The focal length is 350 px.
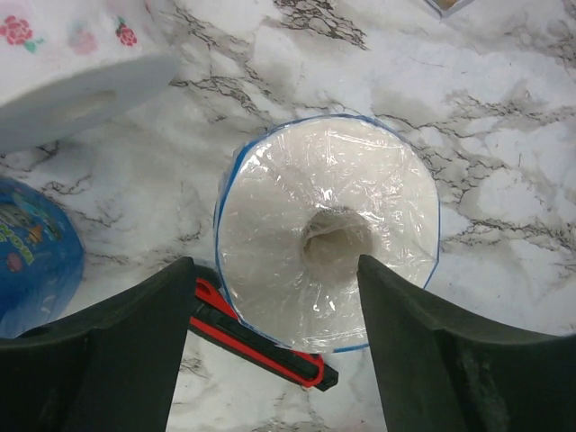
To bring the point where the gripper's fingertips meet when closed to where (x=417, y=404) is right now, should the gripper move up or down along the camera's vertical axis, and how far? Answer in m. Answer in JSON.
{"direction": "down", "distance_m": 0.023}

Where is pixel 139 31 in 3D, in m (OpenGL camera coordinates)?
(-0.065, 0.080, -0.150)

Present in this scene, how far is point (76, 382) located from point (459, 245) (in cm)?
29.1

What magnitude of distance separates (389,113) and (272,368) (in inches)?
8.17

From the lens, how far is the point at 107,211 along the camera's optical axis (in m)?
0.234

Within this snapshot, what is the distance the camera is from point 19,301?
156 millimetres

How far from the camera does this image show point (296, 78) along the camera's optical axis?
0.243m

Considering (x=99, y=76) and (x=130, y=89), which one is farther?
(x=130, y=89)

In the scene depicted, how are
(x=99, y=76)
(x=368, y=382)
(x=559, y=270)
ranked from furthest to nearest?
(x=559, y=270)
(x=368, y=382)
(x=99, y=76)

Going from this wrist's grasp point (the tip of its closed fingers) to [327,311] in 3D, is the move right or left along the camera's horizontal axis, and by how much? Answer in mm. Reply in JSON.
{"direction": "right", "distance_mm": 23}

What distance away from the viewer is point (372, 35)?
248mm

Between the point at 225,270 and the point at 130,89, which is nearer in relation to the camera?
the point at 225,270

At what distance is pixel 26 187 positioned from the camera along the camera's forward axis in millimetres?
217

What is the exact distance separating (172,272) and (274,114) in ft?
0.507

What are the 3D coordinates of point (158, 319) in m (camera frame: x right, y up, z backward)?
(-0.039, -0.030, -0.104)

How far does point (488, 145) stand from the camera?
282 mm

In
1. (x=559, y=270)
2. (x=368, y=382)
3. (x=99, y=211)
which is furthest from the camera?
(x=559, y=270)

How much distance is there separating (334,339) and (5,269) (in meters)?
0.148

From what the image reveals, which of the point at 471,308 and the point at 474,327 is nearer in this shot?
the point at 474,327

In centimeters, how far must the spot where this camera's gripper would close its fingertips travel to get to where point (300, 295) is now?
2.0

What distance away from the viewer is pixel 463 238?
0.962ft

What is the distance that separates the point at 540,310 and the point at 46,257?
15.42 inches

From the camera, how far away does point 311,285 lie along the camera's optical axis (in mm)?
158

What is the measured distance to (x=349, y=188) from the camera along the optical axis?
15.4 centimetres

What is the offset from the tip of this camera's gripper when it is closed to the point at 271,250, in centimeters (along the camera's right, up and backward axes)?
(-0.2, 0.6, -0.3)

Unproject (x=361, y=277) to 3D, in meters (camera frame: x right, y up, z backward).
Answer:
(0.028, -0.023, -0.139)

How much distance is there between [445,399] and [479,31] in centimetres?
28.7
